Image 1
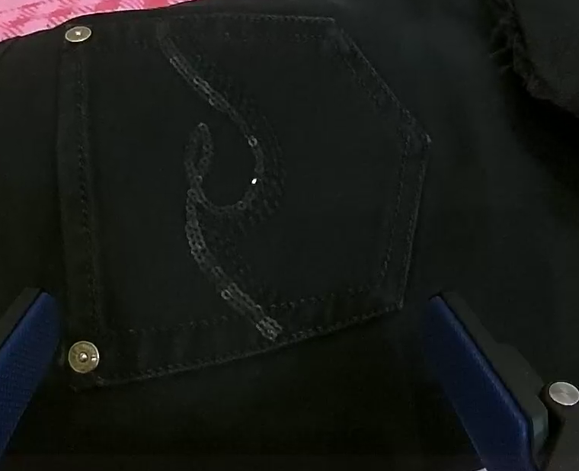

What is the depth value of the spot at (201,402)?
Approximately 12.5 centimeters
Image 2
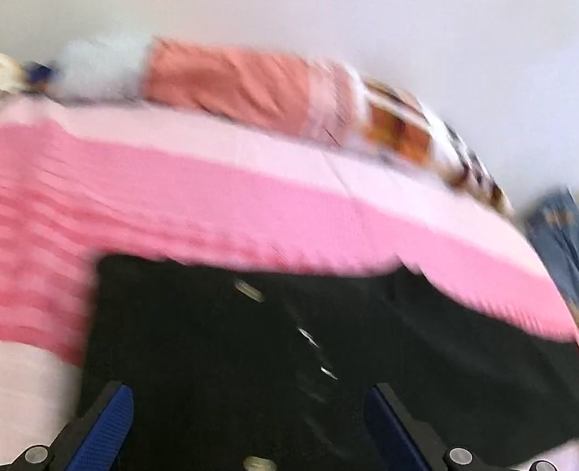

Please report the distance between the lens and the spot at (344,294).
Approximately 27.1 centimeters
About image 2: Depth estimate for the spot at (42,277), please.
Approximately 18.4 centimeters
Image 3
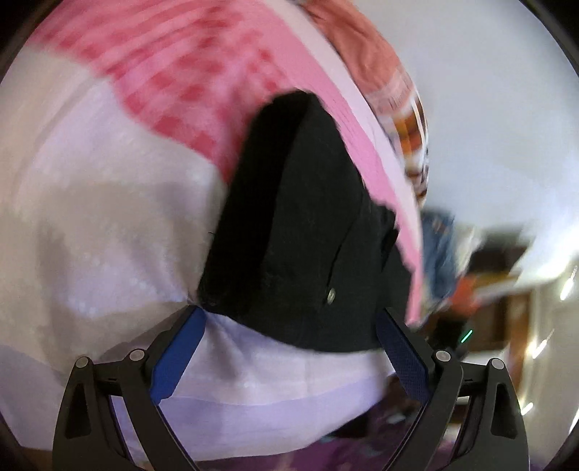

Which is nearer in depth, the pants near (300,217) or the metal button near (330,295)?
The pants
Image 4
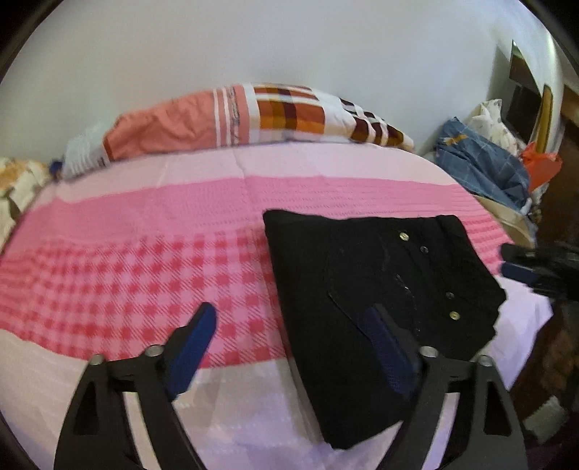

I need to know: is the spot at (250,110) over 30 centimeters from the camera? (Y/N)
Y
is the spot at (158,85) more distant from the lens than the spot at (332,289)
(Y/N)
Y
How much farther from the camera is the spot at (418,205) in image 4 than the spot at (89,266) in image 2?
15.7 centimeters
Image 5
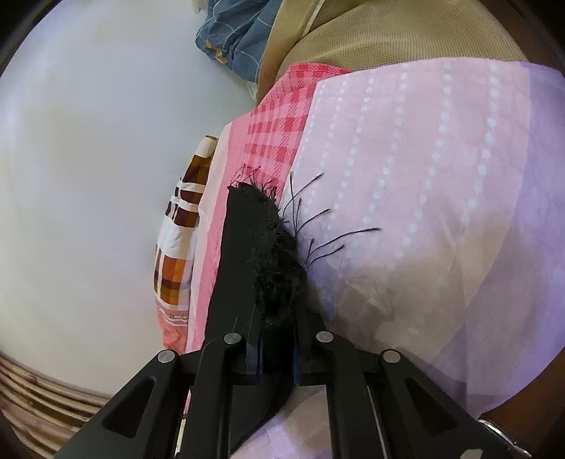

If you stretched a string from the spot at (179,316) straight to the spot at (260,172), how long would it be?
Approximately 64.5 centimeters
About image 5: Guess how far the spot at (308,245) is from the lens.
Approximately 11.5 centimeters
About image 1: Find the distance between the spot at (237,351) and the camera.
Approximately 13.1 centimeters
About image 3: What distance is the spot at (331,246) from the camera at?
Approximately 16.1 centimeters
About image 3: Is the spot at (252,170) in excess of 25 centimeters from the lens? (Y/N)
N
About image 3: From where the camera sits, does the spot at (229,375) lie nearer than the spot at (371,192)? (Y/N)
Y
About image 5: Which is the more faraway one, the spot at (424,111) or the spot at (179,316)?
The spot at (179,316)
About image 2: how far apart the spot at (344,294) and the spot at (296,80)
Approximately 40.3 centimeters
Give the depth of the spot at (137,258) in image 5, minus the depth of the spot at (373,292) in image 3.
40.6 centimeters
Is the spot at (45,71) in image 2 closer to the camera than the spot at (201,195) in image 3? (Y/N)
N
